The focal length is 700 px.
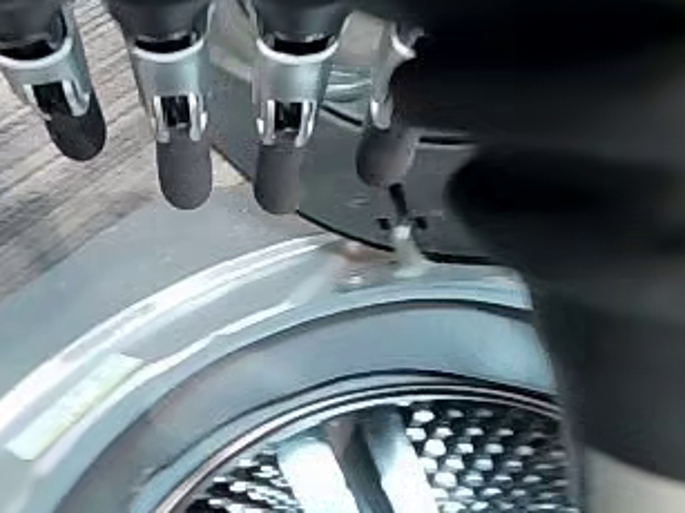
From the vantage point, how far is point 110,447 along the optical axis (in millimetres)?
346

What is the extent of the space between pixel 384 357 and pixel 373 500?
0.25m

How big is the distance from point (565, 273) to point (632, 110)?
0.01 meters

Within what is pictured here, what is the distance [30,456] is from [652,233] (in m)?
0.35

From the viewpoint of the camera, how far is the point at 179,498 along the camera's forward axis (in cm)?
37.4

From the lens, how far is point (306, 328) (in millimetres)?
388

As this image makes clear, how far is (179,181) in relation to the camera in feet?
0.64

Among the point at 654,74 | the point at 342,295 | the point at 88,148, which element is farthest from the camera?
the point at 342,295

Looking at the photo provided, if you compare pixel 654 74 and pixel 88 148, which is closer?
pixel 654 74

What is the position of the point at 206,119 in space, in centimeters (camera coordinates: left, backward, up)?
(3.5, -17.9, 3.6)

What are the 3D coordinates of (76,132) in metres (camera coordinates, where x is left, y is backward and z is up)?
(0.064, -0.163, 0.030)

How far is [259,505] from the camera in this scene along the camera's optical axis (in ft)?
1.79

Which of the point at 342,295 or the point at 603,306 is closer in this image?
the point at 603,306

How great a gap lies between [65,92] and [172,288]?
29.2 cm

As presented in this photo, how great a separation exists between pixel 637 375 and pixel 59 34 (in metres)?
0.12

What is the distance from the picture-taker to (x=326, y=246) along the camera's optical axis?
0.43 metres

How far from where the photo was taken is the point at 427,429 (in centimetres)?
50.1

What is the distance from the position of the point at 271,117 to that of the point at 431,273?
235 mm

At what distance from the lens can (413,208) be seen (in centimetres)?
40.9

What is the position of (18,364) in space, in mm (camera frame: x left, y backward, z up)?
(198, -404, -66)

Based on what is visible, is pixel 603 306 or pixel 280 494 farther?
pixel 280 494

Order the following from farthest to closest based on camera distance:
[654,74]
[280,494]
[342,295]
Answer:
[280,494], [342,295], [654,74]

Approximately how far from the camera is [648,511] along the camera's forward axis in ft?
0.24
